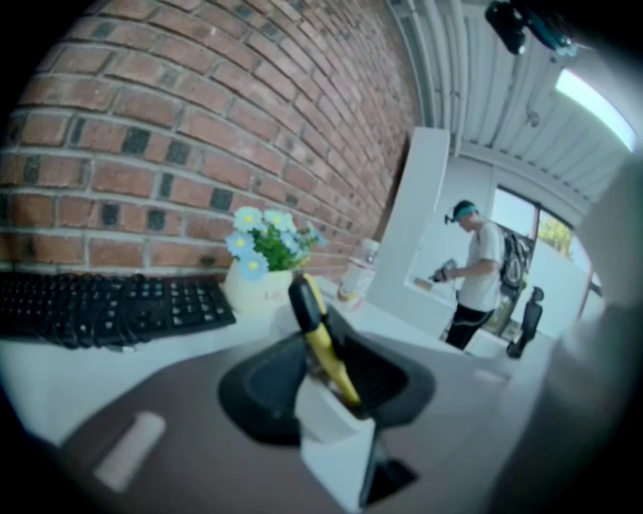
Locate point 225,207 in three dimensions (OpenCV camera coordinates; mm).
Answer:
(-193, -102, 263)

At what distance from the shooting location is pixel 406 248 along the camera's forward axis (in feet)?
2.895

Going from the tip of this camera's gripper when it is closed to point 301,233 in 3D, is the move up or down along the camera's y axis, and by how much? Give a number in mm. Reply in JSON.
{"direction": "up", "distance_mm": 101}

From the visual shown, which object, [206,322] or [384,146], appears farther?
[384,146]

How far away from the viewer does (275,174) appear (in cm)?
31.9

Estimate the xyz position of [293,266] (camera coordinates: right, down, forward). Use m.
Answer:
(-0.053, 0.015, 0.279)

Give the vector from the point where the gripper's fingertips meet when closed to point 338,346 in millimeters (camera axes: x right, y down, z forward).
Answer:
(3, 8, -15)

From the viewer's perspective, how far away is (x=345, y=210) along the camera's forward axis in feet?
1.994

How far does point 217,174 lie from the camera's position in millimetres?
226

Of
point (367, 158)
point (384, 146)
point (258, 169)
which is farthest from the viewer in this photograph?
point (384, 146)

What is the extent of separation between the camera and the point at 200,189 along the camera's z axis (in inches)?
8.40

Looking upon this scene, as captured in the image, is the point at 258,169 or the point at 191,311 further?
the point at 258,169

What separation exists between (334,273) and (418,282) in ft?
2.872

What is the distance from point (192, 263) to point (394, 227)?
1019mm

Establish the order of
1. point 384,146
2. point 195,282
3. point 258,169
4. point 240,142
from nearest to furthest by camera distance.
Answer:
point 195,282 → point 240,142 → point 258,169 → point 384,146

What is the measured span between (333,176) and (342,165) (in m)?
0.065

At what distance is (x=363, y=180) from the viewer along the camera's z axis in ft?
2.064

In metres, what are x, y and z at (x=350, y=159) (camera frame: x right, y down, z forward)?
(0.103, -0.373, 0.503)

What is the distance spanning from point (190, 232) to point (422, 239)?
108.0 cm

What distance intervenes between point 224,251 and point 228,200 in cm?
10.9

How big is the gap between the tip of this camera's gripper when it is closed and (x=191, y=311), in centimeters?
18.0

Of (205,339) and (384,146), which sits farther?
(384,146)

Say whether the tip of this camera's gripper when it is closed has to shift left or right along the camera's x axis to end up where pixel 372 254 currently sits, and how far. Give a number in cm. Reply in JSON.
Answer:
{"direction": "right", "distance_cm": 11.0}

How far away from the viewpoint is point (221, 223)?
0.882 ft

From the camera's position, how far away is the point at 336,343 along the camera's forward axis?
0.313ft

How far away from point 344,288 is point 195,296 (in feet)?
0.973

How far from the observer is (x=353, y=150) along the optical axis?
49.4 cm
